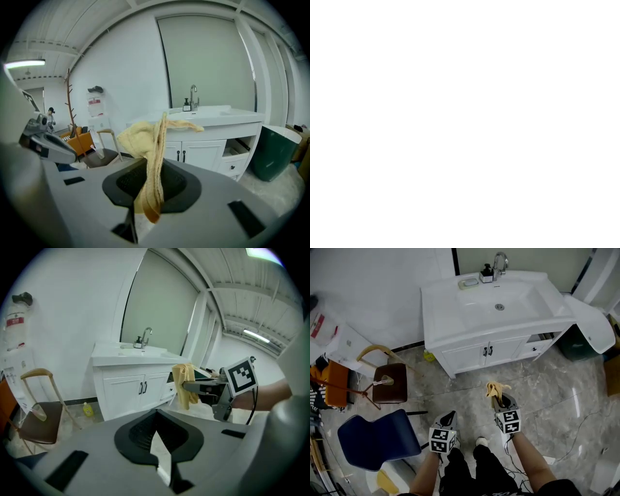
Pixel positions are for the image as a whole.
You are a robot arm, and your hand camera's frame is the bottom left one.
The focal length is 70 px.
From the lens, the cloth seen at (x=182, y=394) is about 0.226 m away.
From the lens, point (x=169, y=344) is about 1.342 m away.
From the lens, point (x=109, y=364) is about 0.327 m away.
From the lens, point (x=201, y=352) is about 2.311 m away.
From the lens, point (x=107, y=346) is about 0.612 m away.
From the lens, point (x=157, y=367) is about 0.593 m away.
